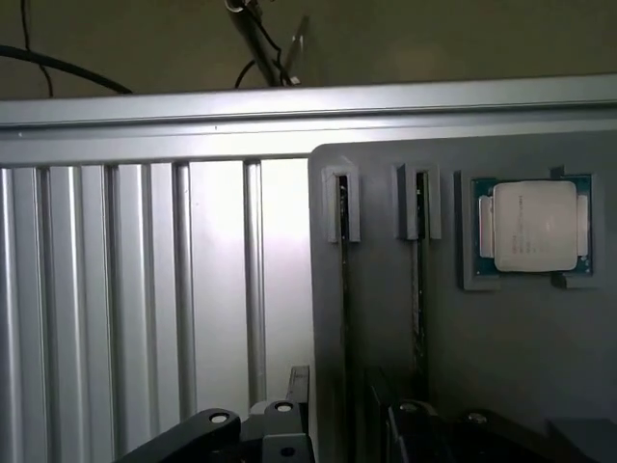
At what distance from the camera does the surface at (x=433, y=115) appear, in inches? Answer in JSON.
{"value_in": 7.9}
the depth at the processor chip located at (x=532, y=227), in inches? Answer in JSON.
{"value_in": 6.9}
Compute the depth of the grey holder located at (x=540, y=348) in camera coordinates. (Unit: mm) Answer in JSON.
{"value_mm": 189}
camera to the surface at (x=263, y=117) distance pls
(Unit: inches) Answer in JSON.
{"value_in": 8.1}
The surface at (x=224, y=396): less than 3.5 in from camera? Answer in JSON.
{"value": false}
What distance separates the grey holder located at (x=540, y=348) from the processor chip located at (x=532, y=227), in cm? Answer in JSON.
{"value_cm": 6.4}
